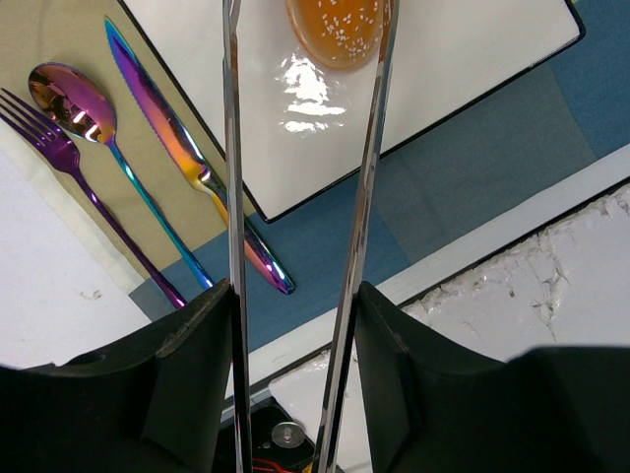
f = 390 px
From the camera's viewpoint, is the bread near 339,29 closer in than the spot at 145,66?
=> Yes.
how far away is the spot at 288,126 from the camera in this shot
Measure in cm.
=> 24.2 cm.
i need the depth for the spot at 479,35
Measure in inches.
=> 8.7 in.
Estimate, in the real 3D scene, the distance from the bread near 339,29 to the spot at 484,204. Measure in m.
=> 0.151 m.
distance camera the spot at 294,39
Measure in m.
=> 0.226 m.
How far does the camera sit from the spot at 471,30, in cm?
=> 22.0 cm.
